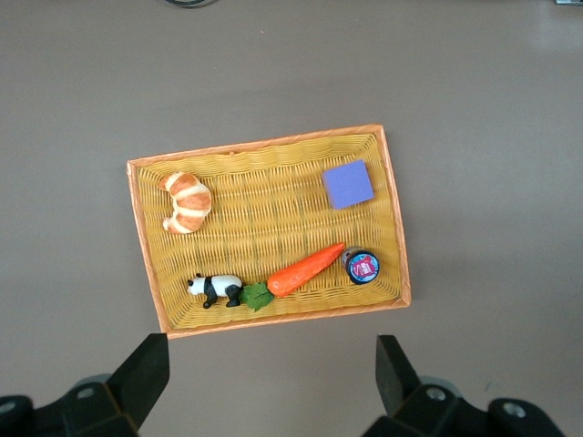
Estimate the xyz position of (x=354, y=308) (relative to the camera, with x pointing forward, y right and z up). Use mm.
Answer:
(546, 93, -133)

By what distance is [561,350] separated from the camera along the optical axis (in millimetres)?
606

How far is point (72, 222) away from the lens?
0.605m

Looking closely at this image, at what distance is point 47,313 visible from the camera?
61.4 centimetres

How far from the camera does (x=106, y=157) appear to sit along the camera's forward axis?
0.598 meters

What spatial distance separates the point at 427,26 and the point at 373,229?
0.348m

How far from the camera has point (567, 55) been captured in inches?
22.77

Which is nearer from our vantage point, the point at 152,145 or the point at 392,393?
the point at 392,393

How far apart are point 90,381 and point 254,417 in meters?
0.588

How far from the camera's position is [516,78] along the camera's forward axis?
0.582m

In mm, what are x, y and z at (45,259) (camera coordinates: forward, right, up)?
(609, -434, -65)

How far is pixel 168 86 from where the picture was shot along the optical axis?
0.590m

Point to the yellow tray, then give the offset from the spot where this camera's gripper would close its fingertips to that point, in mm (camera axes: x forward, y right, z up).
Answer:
(274, 218), offset (432, -23, 68)

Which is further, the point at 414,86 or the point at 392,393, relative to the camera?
the point at 414,86

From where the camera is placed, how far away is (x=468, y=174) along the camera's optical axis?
59.2cm

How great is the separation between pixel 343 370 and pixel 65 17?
76.3 cm

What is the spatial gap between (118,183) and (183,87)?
0.196 metres
